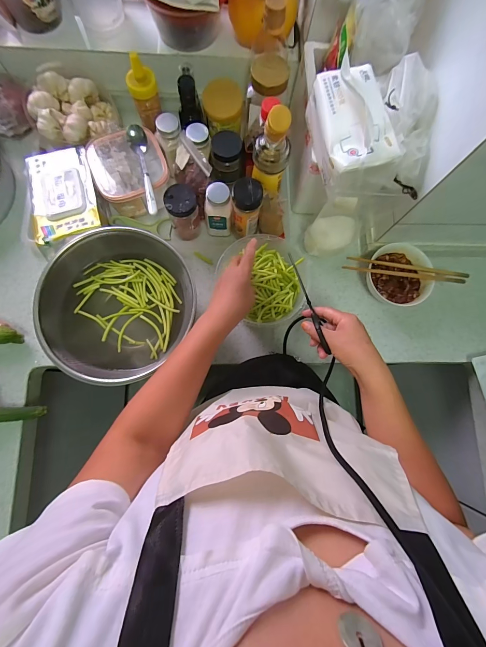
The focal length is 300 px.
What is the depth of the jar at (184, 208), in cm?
58.6
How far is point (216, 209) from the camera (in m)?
0.560
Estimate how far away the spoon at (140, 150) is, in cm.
54.9
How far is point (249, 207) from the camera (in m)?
0.544
